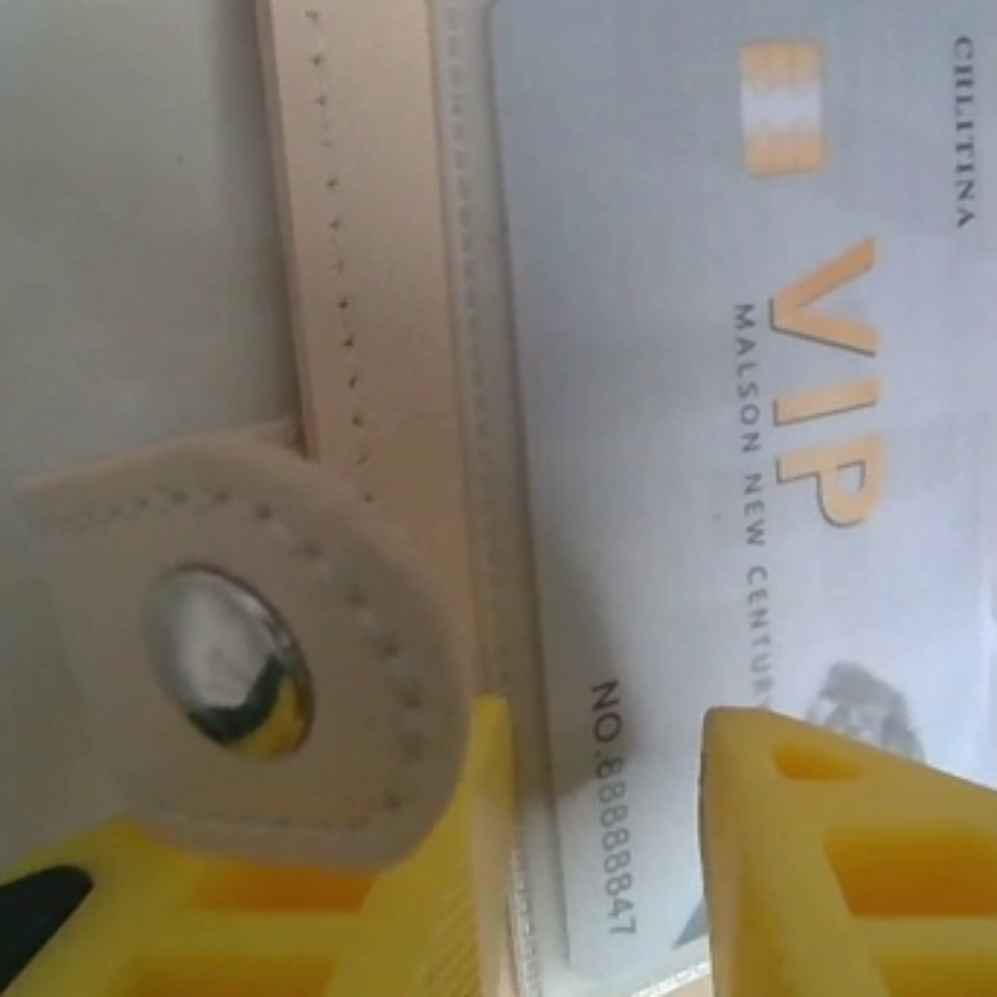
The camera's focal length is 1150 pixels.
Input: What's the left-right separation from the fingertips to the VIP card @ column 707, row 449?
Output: Right 0.8 cm
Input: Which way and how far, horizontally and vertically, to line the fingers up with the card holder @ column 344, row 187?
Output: Left 2.0 cm / up 4.5 cm
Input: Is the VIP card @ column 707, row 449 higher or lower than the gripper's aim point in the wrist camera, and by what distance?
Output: Up 2.0 cm
